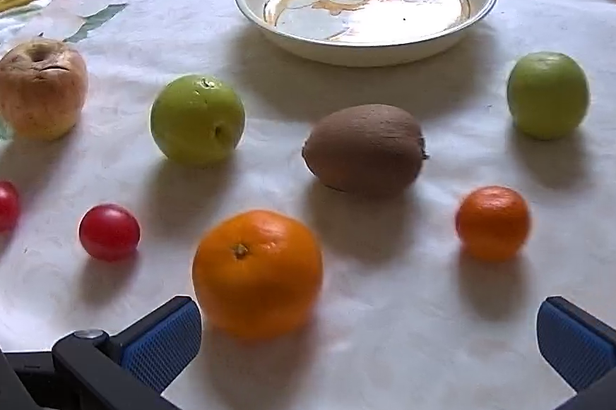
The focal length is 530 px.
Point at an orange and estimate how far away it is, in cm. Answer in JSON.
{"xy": [258, 267], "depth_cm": 20.6}
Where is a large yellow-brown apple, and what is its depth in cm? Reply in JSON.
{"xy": [42, 75], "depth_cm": 28.0}
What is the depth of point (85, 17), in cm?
42.3
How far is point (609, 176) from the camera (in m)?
0.288
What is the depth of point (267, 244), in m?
0.211
